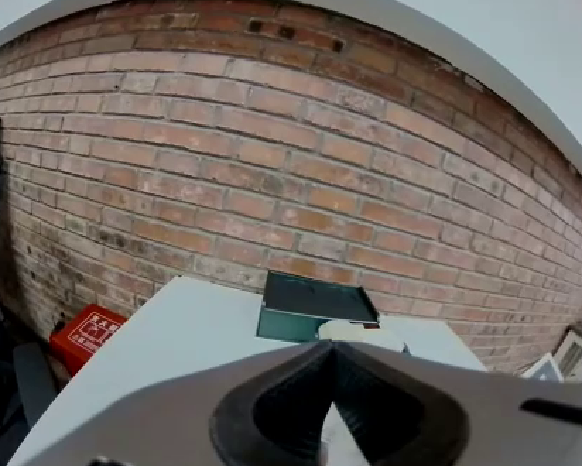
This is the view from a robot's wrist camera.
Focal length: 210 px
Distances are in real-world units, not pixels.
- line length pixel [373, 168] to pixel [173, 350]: 54.4 centimeters.
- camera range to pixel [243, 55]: 41.1 centimeters.
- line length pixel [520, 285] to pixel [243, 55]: 114.5 centimeters.
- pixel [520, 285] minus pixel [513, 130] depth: 12.2 centimeters.
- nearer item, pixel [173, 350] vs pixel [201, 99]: Pixel [173, 350].
